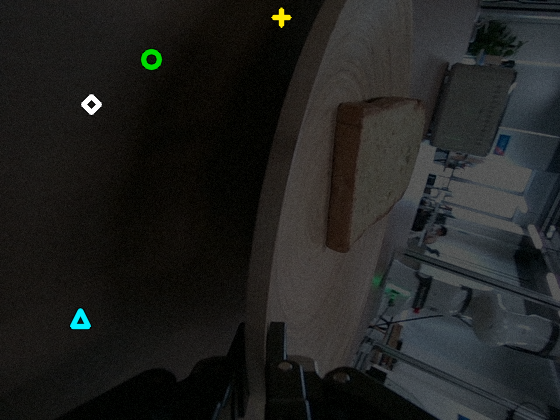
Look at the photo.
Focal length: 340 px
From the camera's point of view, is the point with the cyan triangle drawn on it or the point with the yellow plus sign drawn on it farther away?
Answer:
point with the yellow plus sign drawn on it
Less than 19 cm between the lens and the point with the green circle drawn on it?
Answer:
yes
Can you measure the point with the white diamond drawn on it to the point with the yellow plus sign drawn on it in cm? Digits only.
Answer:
11.1
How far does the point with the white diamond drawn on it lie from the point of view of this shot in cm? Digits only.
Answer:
9.7
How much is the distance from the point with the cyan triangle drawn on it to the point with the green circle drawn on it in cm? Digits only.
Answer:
9.0
